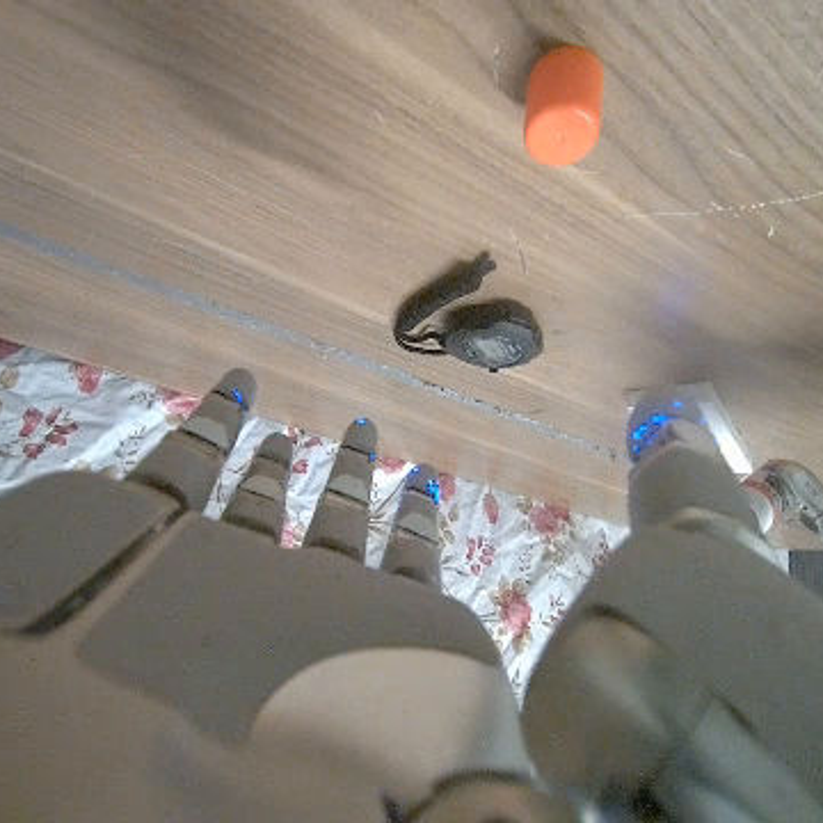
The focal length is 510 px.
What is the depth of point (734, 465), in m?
0.490
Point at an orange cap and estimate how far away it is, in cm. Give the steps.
Position in the image: (563, 83)
Edges: (526, 104), (599, 108)
Size in pixels = √((599 - 526)² + (108 - 104)²) = 73 px
True size ≈ 2.4 cm
Distance from the camera = focal length × true size / size in pixels = 510 × 2.4 / 73 = 16.8 cm
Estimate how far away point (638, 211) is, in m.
0.241
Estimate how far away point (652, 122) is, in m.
0.199
